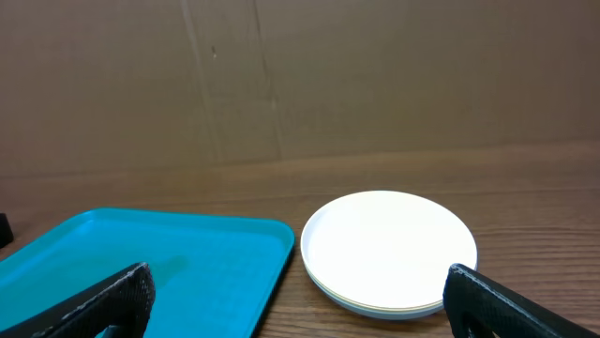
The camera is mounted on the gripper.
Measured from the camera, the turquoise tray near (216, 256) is 391 millimetres away.
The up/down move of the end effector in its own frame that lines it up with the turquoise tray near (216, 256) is 195 millimetres down.
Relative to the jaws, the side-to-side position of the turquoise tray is 106 millimetres left.
